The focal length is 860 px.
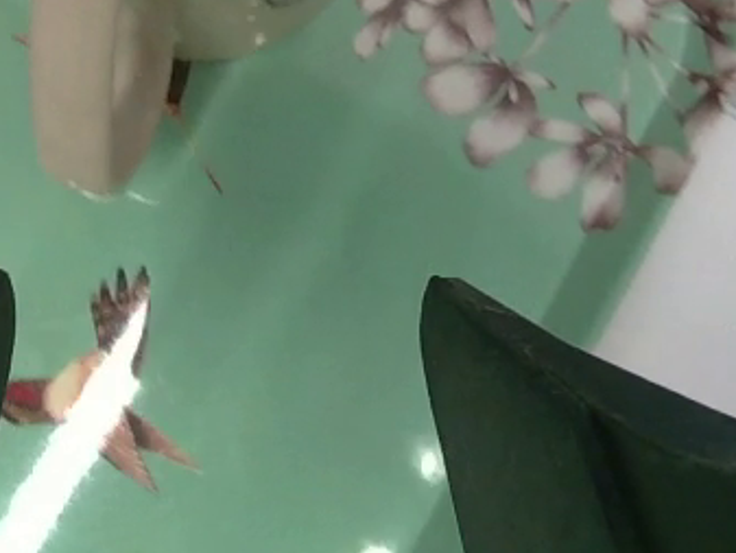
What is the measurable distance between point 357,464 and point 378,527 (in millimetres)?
19

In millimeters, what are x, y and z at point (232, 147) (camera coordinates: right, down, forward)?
(-39, -37, 243)

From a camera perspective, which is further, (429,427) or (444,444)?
(429,427)

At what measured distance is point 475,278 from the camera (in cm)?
25.2

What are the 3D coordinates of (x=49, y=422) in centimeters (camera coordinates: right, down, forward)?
(-9.2, 4.3, 24.4)

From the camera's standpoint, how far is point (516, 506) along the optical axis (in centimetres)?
10.9

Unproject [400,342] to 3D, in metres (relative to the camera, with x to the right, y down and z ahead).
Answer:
(0.008, 0.018, 0.252)

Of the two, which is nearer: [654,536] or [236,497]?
[654,536]

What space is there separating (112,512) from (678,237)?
0.180 meters

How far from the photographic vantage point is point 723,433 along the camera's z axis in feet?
0.285

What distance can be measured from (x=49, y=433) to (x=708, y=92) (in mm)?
207

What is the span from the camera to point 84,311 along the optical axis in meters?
0.242

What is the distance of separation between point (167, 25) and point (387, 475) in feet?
0.458

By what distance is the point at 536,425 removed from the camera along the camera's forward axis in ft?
0.335

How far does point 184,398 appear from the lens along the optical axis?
0.247 meters

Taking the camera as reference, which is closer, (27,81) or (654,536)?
(654,536)

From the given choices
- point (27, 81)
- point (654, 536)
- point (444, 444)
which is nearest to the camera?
point (654, 536)

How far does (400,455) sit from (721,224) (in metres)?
0.112

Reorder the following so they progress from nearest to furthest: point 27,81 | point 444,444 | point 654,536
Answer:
point 654,536, point 444,444, point 27,81

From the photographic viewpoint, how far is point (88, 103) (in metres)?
0.162

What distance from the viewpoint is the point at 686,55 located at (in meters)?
0.253

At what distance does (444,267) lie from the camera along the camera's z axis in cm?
25.1

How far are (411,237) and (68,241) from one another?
0.324 feet
